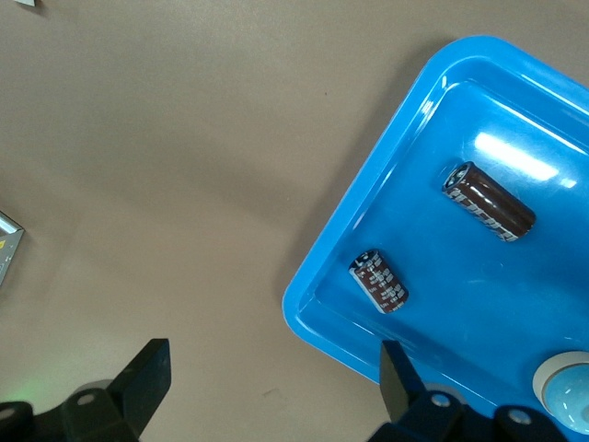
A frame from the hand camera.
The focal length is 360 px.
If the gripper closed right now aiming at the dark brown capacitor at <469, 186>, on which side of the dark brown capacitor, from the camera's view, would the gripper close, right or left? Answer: left
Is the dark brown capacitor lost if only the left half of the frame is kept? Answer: yes
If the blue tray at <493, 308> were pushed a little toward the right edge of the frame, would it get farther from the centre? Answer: yes
